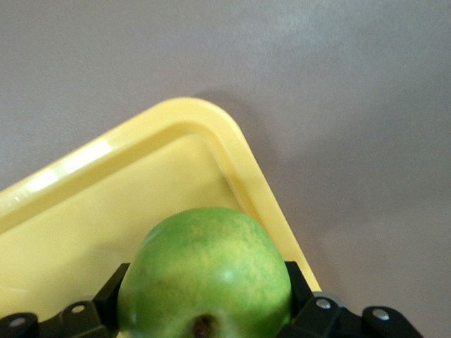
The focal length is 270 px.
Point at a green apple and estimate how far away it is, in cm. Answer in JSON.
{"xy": [204, 271], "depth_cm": 10.6}
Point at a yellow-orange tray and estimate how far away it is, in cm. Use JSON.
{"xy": [84, 232], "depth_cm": 20.3}
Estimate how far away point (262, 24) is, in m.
0.177
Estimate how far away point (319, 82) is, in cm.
18.6
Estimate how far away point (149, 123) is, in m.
0.160
